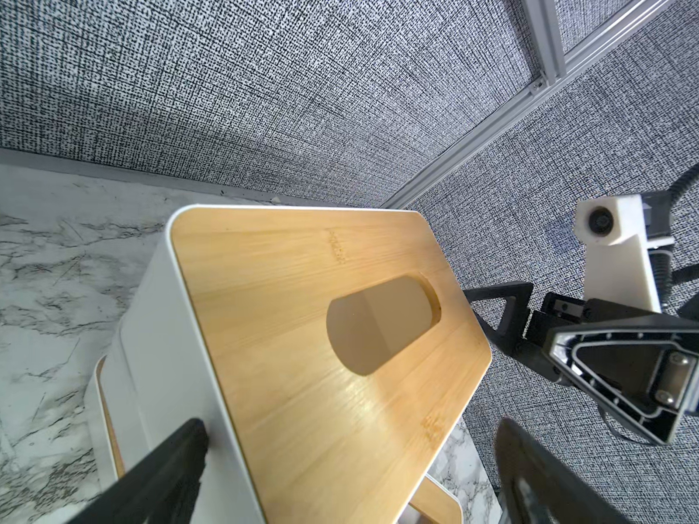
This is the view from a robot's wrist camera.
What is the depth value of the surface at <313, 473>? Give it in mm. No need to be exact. 91
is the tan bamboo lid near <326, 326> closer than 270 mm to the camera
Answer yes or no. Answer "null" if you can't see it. yes
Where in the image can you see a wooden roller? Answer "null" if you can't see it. null
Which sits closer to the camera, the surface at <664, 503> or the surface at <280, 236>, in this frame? surface at <280, 236>
